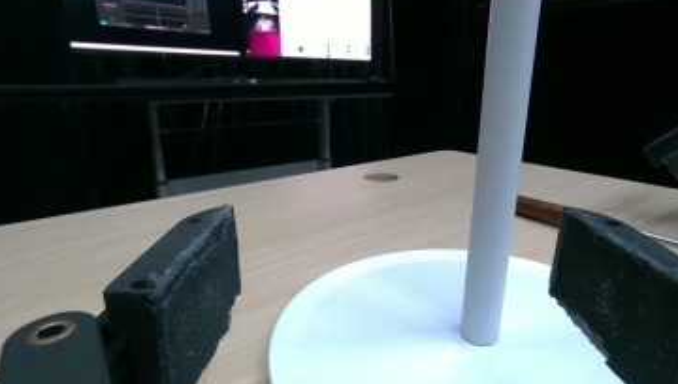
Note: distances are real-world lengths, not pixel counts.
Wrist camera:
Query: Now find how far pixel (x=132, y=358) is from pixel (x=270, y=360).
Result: 12.3 centimeters or so.
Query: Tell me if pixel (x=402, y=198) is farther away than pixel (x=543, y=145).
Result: no
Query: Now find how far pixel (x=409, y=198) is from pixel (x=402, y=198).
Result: Around 0.9 centimeters.
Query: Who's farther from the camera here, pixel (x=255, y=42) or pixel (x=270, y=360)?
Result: That would be pixel (x=255, y=42).
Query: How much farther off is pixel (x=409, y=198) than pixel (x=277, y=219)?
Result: Depth difference is 6.7 centimeters.
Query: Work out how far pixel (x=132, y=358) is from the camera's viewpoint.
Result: 6.8 centimeters.
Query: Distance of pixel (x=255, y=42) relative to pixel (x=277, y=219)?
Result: About 72.8 centimeters, straight-line.
